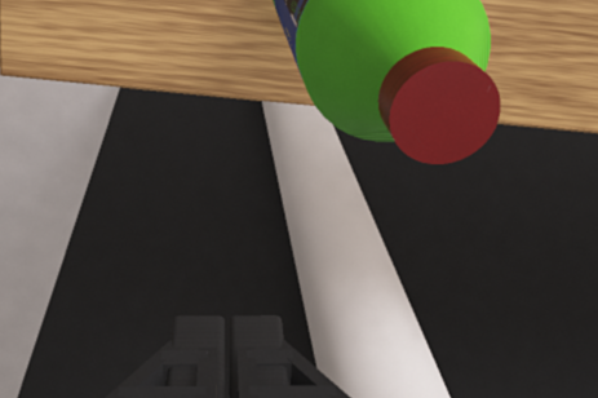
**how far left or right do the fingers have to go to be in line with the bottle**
4.7 cm right

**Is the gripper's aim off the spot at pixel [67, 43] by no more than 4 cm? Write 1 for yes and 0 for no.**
0

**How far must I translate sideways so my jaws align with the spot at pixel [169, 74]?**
2.9 cm left

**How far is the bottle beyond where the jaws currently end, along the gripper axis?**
9.1 cm

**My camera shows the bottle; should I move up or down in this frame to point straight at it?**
Up

